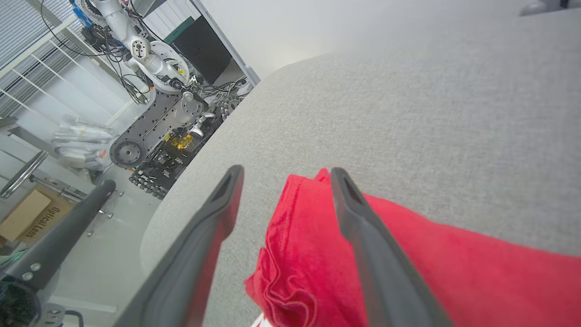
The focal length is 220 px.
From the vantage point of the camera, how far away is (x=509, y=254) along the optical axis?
0.326 feet

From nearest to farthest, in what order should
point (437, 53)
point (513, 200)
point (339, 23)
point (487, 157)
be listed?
point (513, 200) → point (487, 157) → point (437, 53) → point (339, 23)

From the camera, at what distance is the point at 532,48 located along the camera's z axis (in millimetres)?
194

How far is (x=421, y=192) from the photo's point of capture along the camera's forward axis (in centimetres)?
16.5

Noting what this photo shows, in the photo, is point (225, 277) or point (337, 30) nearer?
point (225, 277)

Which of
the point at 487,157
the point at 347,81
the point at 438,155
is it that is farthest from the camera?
the point at 347,81

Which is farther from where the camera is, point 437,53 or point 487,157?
point 437,53

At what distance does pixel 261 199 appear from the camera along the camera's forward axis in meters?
0.26

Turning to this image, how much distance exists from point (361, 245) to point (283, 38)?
897mm

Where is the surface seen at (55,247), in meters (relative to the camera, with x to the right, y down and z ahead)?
(-0.151, 0.057, 0.136)

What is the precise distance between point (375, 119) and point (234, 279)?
217 millimetres

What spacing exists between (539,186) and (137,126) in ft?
4.25

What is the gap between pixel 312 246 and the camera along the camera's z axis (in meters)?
0.16

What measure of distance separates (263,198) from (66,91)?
3384 mm

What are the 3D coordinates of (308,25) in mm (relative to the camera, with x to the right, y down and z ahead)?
(62, -438, 721)

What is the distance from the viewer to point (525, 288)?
3.53 inches

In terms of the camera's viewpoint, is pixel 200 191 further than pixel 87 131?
No

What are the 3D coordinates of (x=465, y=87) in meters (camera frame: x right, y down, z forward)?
(0.165, -0.068, 0.204)

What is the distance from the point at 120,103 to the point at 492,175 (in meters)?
3.52

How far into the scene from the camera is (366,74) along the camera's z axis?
0.999 ft

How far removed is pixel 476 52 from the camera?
227 mm

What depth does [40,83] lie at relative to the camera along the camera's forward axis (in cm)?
226.4

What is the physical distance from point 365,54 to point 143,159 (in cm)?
110.9
